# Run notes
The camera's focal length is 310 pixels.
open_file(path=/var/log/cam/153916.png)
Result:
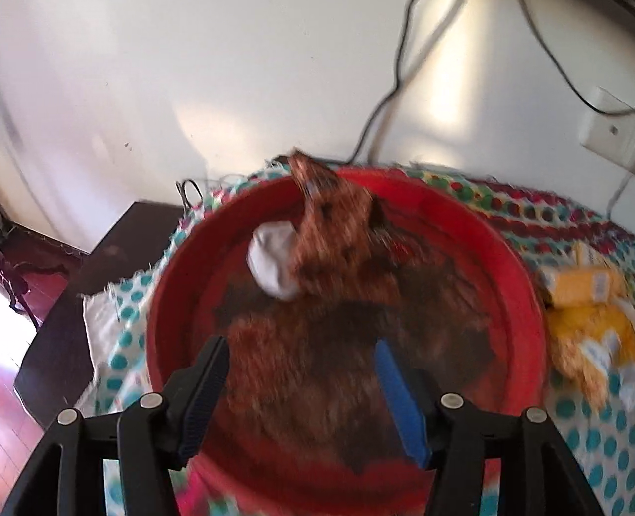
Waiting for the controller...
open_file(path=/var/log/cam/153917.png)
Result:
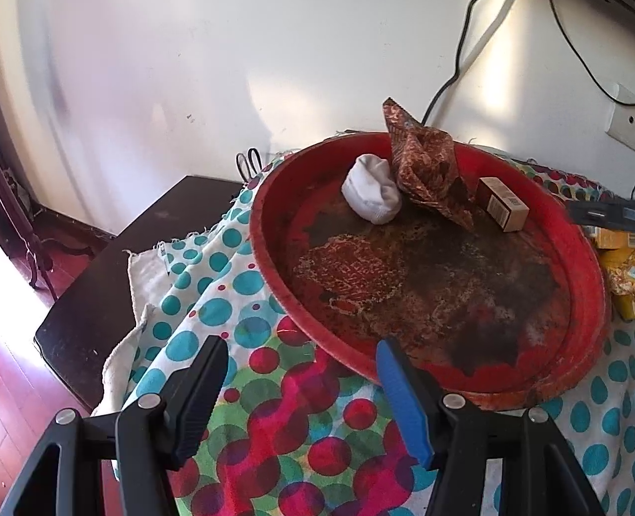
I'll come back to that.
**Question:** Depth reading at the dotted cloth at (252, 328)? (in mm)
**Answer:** 195

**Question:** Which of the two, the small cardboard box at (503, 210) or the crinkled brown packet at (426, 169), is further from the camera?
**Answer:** small cardboard box

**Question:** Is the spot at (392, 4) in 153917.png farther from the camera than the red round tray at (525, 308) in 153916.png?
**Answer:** Yes.

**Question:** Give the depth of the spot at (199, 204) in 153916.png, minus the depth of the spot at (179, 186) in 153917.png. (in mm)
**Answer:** -183

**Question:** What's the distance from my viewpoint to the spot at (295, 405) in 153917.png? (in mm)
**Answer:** 159

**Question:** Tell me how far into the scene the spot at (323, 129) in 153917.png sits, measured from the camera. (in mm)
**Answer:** 468

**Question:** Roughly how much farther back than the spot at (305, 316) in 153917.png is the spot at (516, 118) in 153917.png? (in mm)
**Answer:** 177

